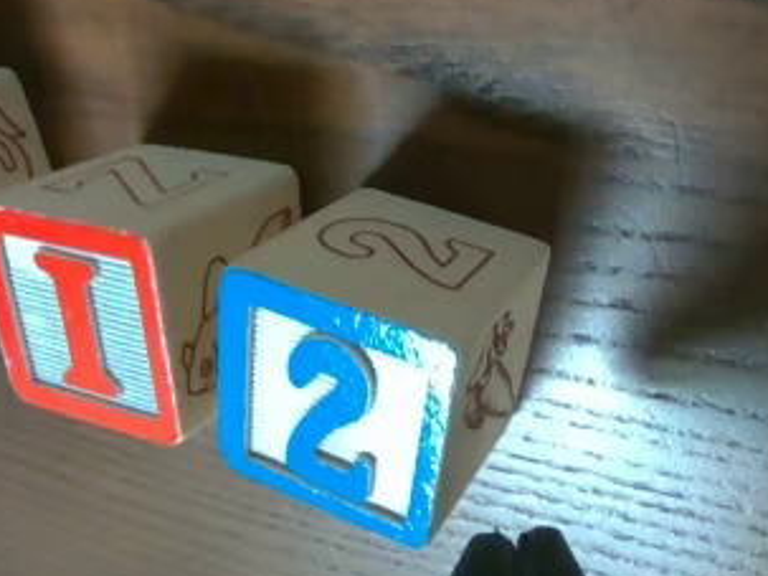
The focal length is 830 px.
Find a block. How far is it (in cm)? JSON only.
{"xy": [110, 242], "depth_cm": 9.6}
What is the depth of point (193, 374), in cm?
10.5
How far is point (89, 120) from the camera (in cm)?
13.0
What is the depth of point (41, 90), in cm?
13.2
